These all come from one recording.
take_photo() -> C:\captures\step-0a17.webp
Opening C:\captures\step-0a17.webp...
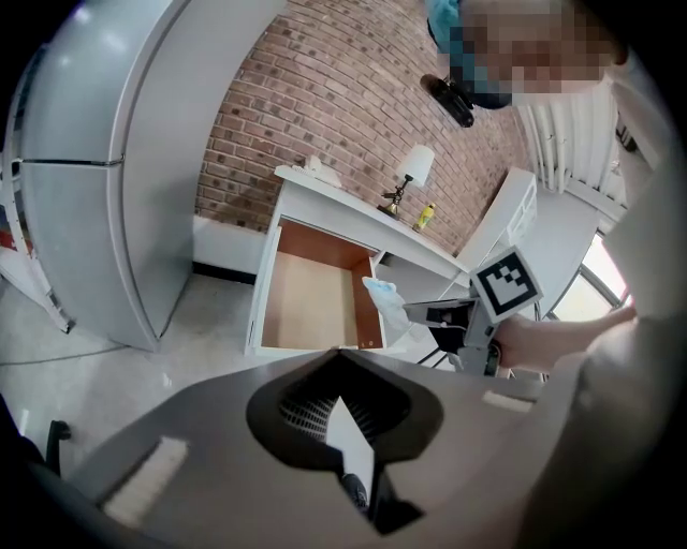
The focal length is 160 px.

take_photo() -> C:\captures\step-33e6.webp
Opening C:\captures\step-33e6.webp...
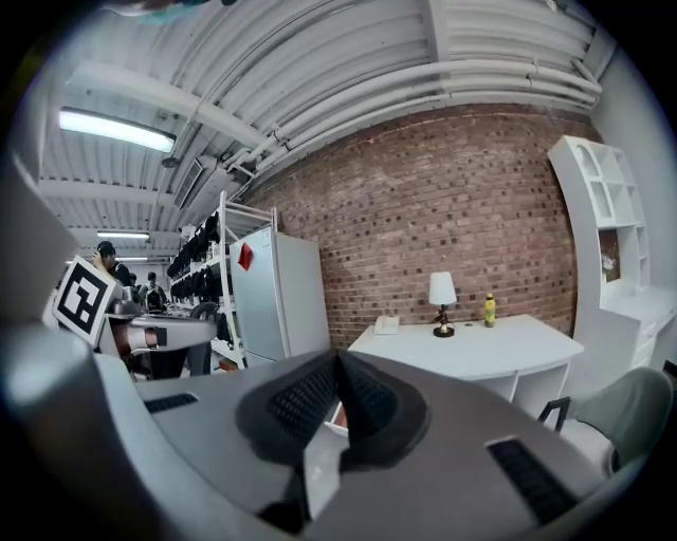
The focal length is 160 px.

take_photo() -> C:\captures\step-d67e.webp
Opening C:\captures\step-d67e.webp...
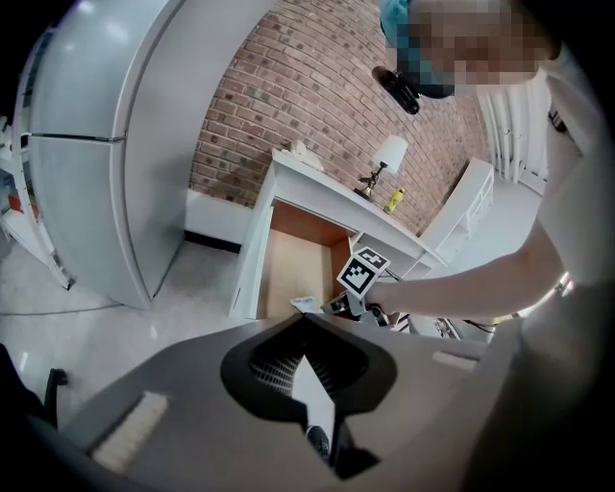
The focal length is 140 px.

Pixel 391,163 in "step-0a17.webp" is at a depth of 834 mm.
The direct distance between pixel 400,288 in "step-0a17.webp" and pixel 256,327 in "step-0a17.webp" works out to 945 mm.
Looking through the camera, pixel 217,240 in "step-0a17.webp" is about 761 mm away.
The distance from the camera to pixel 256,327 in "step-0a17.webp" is 243 mm.
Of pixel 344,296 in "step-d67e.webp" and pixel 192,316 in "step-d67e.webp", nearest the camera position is pixel 344,296 in "step-d67e.webp".
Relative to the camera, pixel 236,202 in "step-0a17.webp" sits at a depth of 710 mm.
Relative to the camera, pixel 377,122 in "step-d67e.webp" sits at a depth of 703 mm.
